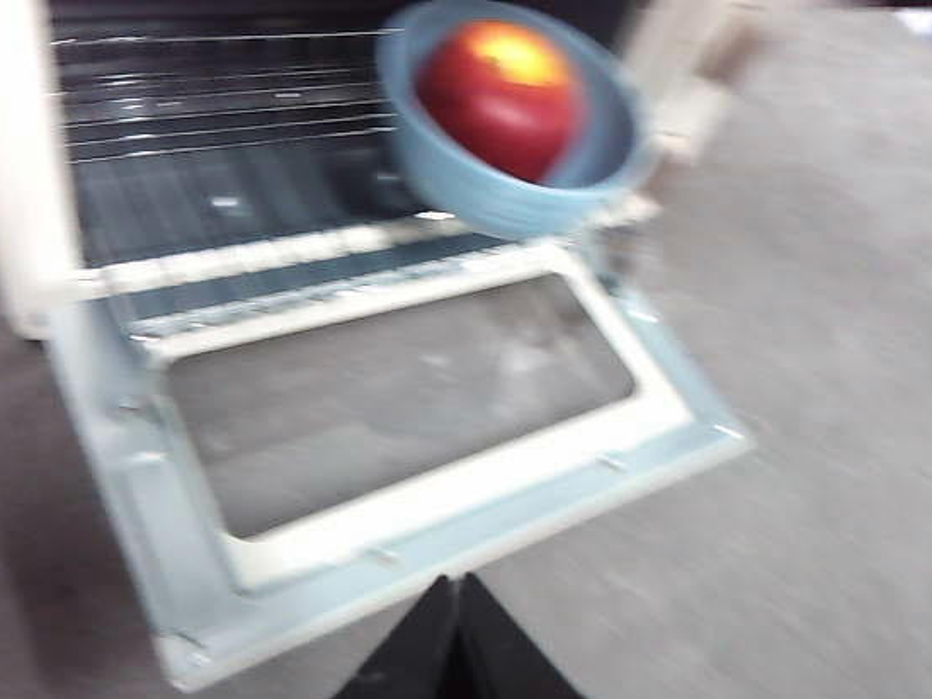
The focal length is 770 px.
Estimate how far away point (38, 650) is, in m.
0.287
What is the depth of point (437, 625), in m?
0.102
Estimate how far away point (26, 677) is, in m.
0.281
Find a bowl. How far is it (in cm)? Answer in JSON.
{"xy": [480, 189], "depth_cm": 33.1}
